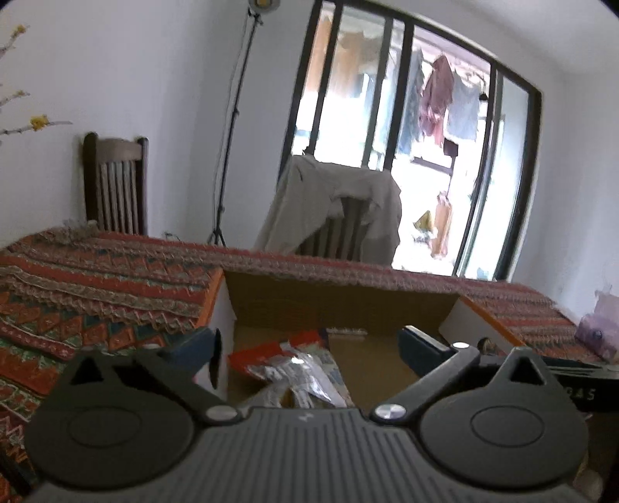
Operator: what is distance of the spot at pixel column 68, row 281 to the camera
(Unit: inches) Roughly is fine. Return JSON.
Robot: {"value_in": 13}
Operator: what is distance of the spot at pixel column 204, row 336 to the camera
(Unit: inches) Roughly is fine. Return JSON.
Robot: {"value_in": 5}
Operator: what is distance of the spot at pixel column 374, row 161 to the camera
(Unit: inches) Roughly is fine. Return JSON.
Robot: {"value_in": 79}
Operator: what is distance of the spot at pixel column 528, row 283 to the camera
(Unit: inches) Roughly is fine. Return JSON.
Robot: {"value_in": 91}
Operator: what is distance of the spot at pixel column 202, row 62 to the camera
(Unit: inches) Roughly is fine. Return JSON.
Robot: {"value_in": 53}
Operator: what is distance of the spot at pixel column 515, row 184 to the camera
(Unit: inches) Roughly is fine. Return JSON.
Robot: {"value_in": 89}
